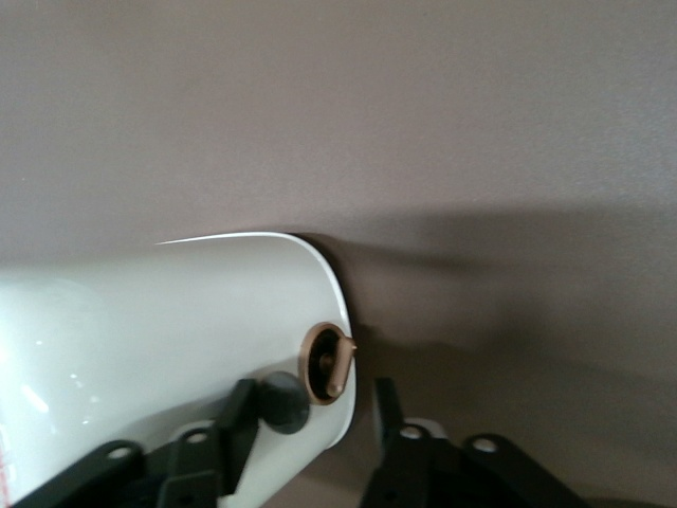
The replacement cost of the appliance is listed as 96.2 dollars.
Prompt: Report the depth value at the tan dial at (328, 361). [centimetres]
Response: ~19.6 centimetres

Prompt: Checking: how far is pixel (26, 288) from my camera right now in centimetres?
Response: ~12.1 centimetres

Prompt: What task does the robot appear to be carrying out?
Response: The gripper appears to be reaching towards the controls on a white appliance.

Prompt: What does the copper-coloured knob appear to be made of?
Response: It appears to be made of metal or of plastic with a metallic finish.

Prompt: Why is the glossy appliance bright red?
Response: It is white, not red.

Prompt: Which one is more in the foreground, pixel (544, 396) or the grey round toaster button at (284, 402)?
Response: the grey round toaster button at (284, 402)

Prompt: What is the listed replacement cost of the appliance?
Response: The listed replacement cost is 96.2 dollars.

